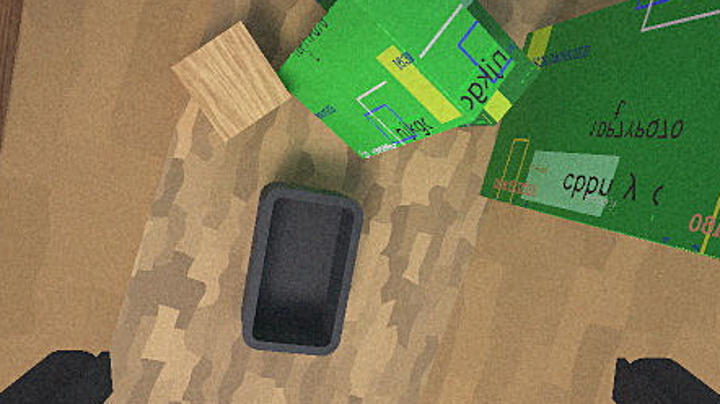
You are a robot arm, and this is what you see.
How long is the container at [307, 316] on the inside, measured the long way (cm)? approximately 8.2 cm
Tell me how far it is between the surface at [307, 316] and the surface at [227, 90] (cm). approximately 14.7 cm
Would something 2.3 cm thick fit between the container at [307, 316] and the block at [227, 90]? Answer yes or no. yes
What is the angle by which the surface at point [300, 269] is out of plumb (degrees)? approximately 90°
